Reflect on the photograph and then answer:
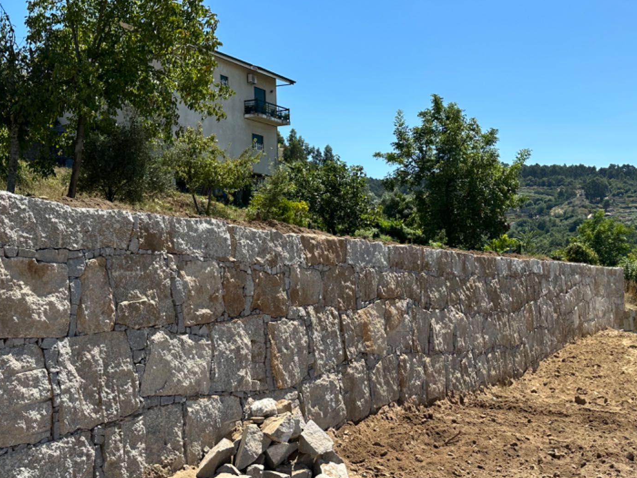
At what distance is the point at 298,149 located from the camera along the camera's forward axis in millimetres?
46821

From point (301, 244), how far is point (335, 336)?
3.32 ft

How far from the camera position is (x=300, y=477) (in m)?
4.91

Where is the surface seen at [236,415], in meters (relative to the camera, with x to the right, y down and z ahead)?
(-0.64, 1.37, 5.27)

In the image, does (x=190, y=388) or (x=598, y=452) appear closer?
(x=190, y=388)

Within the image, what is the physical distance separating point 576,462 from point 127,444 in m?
4.10

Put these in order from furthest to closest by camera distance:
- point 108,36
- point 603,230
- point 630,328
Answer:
1. point 603,230
2. point 630,328
3. point 108,36

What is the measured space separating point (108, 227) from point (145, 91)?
7201mm

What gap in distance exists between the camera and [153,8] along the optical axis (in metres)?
11.2

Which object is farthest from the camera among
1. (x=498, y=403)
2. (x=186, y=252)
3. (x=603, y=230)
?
(x=603, y=230)

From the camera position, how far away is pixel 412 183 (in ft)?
67.5

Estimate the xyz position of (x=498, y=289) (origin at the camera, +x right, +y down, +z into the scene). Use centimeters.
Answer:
(275, 77, 1037)

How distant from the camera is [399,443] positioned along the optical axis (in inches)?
255

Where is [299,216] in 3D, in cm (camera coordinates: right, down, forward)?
(-54, -63, 1968)

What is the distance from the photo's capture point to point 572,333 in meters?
14.0

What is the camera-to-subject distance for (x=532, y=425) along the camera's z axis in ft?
25.1

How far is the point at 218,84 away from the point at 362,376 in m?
7.78

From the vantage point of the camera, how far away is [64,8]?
11193 millimetres

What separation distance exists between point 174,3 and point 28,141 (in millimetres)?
3165

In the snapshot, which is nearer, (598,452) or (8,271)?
(8,271)

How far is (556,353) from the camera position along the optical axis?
41.8 feet

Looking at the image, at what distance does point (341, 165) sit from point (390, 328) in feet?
57.6

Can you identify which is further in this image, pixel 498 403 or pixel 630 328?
pixel 630 328
